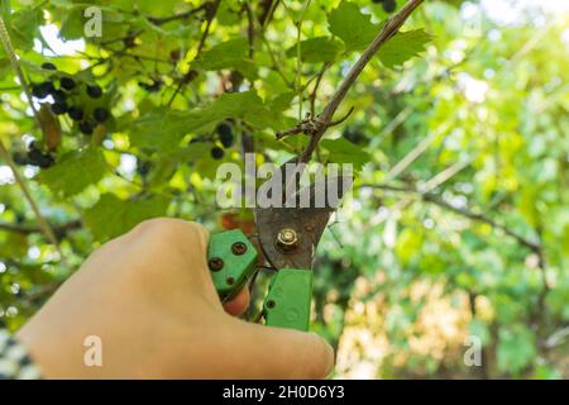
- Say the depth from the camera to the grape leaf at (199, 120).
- About 759mm
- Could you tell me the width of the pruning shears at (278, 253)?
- About 53mm
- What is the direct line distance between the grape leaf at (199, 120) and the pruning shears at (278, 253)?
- About 137mm
